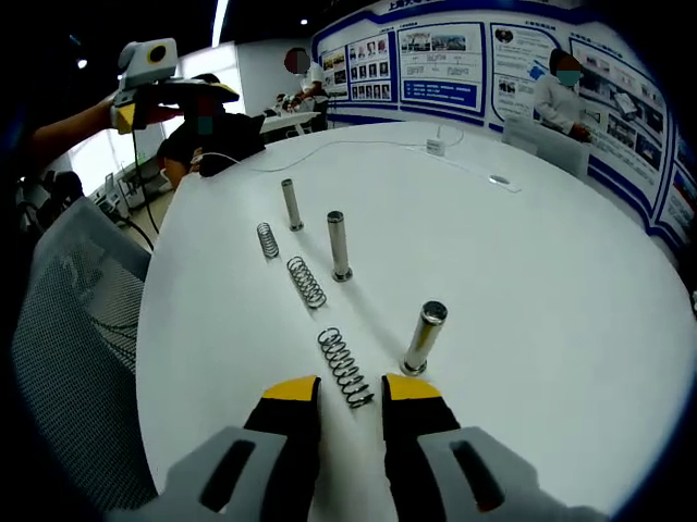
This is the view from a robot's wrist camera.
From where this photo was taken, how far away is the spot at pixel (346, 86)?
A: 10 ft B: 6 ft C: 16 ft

A

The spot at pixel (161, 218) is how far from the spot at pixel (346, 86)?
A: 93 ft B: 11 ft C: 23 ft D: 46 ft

B

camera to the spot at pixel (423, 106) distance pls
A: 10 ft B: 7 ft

B

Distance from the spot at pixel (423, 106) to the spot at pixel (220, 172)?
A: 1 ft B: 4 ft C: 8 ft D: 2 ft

C

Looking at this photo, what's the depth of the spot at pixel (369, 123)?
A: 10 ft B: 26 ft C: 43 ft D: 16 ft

A

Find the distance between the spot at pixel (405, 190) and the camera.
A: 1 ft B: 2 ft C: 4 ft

A

